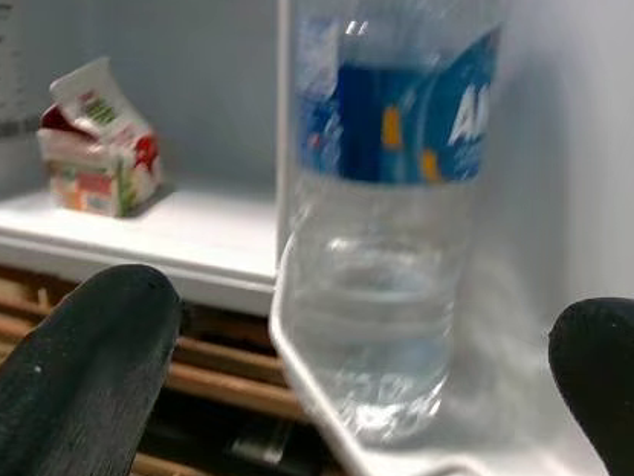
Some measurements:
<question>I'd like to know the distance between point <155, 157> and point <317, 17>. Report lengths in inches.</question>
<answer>15.1 in</answer>
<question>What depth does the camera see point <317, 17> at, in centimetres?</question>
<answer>17.9 cm</answer>
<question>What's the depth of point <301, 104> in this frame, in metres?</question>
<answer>0.186 m</answer>
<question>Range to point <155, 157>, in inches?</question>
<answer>21.1 in</answer>
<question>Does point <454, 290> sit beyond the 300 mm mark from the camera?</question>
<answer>no</answer>
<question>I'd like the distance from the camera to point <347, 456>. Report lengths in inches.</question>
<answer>8.3 in</answer>
